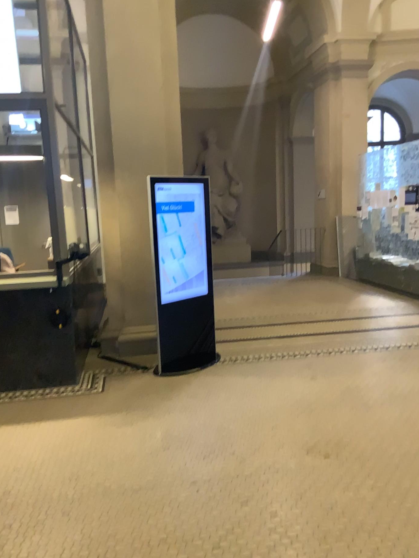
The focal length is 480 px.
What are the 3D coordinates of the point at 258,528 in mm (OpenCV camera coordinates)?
(231, 1187, 2327)

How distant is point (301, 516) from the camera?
7.86ft

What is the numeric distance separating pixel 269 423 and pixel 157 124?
3.18m

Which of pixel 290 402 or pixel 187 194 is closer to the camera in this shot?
pixel 290 402

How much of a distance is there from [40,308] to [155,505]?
7.43 feet

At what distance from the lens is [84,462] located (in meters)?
2.98

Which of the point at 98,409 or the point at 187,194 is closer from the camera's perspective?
the point at 98,409

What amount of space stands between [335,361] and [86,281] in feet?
8.01

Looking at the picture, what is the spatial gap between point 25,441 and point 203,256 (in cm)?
239

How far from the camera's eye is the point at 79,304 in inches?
171

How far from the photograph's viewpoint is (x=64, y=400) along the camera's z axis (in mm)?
3969

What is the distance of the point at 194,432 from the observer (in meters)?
3.31

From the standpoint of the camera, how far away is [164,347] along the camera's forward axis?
444 centimetres

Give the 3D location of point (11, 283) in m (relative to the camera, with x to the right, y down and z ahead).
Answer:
(-1.70, 0.04, 4.13)

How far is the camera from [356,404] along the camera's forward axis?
12.0ft

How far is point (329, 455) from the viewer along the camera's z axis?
2.96 meters

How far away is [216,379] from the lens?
4.29m

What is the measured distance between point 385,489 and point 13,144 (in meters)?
4.11

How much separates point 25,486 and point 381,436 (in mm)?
2196

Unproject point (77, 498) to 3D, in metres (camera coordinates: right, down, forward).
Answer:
(-0.71, 1.17, 2.61)
